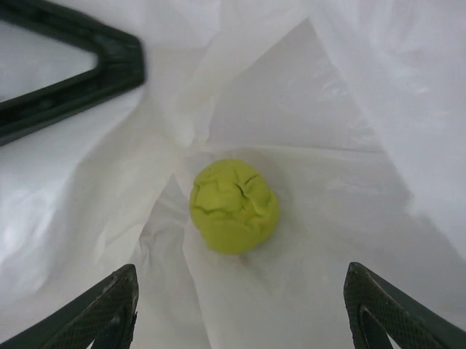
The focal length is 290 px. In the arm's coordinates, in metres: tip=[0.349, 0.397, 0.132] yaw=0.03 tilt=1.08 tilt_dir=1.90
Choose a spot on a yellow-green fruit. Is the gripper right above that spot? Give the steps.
Yellow-green fruit: at (234, 206)
Where the gripper would land: (329, 311)
Offset right in the picture: about -0.045 m
Offset up in the picture: about 0.065 m
Picture right, in the arm's axes = (cos(yaw), sin(yaw)) = (cos(0.03), sin(0.03)) = (1.000, 0.030)
Picture up, in the arm's axes = (-sin(yaw), cos(yaw)) = (-0.030, 1.000)
Move = offset right * picture right + offset up * picture up = -0.045 * (1.000, 0.030) + 0.065 * (-0.030, 1.000) = (-0.047, 0.064) m
Goal = tip + move = (0.349, 0.397) + (-0.047, 0.064) = (0.302, 0.461) m
Distance to move = sqrt((-0.047)^2 + 0.064^2) = 0.079 m
Lined up (within 0.02 m)? 0.079 >= 0.02, so no
